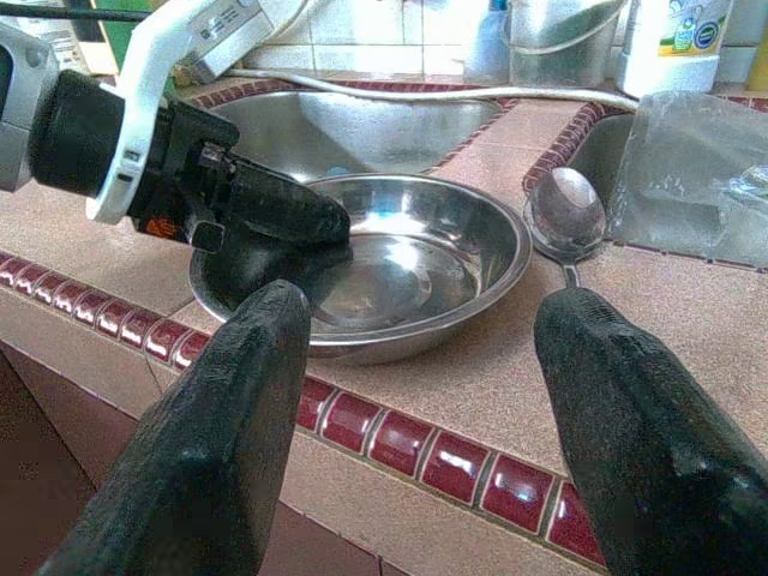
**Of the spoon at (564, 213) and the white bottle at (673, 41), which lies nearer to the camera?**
The spoon

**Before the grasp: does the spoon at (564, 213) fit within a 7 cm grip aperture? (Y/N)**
Y

